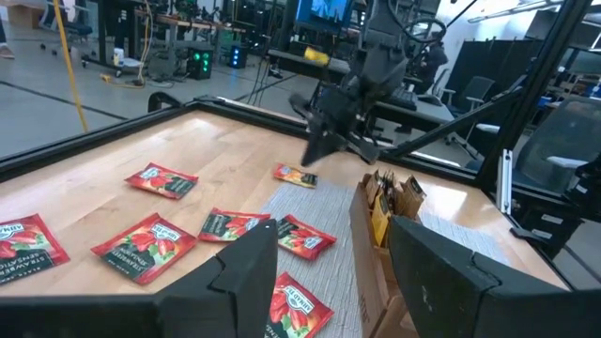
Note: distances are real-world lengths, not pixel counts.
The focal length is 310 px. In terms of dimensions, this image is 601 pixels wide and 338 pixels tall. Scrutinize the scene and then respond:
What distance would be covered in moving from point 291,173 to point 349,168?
0.139 m

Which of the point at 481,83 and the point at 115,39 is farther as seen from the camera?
the point at 115,39

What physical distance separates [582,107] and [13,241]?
1.870 metres

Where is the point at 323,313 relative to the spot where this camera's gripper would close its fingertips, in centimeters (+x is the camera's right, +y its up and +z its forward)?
(0.8, -10.6, 15.9)

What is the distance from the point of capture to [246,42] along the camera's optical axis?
412.5cm

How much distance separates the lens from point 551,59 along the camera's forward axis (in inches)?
22.31

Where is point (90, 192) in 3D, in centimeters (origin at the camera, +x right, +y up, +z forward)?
(-24.7, -2.3, 35.0)

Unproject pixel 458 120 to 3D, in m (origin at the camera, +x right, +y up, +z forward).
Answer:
(0.363, 0.120, 0.706)

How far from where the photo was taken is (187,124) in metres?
0.609

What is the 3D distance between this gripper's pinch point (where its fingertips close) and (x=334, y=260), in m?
0.247

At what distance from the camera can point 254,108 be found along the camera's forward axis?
770mm

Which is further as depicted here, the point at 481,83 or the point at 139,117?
the point at 481,83

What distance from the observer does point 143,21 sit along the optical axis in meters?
3.427

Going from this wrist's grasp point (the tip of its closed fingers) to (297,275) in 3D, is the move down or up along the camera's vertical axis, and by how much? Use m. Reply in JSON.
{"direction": "down", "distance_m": 0.086}

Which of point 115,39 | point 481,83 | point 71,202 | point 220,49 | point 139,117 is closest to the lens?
point 71,202

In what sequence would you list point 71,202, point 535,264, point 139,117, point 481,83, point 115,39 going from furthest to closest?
1. point 115,39
2. point 481,83
3. point 139,117
4. point 535,264
5. point 71,202

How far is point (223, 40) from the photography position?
403.4 cm

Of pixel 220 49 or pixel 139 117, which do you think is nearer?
pixel 139 117

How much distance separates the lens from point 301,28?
1.123m

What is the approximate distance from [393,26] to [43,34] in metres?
4.718

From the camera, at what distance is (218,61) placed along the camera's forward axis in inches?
165.27

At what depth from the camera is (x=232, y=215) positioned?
36.9 cm

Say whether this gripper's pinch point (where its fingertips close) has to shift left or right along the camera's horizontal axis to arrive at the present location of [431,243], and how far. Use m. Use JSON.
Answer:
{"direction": "right", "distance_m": 0.024}

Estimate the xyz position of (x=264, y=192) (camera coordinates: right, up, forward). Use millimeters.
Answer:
(-56, -29, 442)

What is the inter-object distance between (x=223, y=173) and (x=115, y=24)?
391.1cm

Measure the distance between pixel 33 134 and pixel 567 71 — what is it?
4633 mm

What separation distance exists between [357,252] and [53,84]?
3.308 m
